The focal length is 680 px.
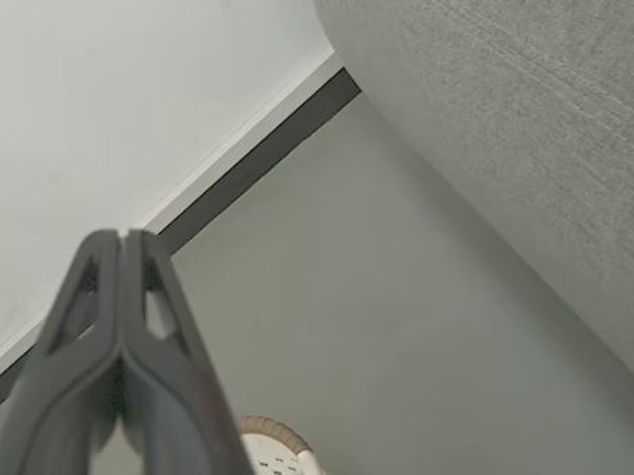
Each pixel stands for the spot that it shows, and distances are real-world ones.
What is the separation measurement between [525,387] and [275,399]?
22.6 centimetres

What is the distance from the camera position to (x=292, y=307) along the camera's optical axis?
2.362 ft

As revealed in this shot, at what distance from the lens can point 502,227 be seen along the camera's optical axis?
0.345 metres

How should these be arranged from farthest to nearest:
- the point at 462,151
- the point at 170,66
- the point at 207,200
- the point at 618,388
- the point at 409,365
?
the point at 207,200 → the point at 170,66 → the point at 409,365 → the point at 618,388 → the point at 462,151

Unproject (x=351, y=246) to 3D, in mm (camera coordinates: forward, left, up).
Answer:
(716, -30, -8)

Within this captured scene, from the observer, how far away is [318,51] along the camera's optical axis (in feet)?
2.506

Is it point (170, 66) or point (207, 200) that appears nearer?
point (170, 66)

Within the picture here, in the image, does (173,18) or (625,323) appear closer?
(625,323)

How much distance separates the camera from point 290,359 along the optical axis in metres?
0.685

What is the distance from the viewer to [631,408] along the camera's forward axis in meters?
0.511

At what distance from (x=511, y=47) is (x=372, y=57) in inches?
4.86

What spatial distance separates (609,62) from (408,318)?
1.391ft

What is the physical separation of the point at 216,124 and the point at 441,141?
46.6cm

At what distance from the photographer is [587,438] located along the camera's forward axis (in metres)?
0.515

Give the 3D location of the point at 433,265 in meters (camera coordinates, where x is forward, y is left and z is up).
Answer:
(0.651, -0.097, -0.024)

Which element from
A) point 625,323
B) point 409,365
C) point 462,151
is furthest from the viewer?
point 409,365

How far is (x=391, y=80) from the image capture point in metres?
0.371

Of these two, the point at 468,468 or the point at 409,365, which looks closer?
the point at 468,468

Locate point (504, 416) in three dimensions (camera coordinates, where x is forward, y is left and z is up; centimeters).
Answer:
(55.1, -13.2, -13.1)

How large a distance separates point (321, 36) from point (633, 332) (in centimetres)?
56.3

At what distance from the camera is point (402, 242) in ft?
2.236

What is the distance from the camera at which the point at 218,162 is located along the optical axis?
794 millimetres

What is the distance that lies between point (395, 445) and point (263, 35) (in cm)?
42.8
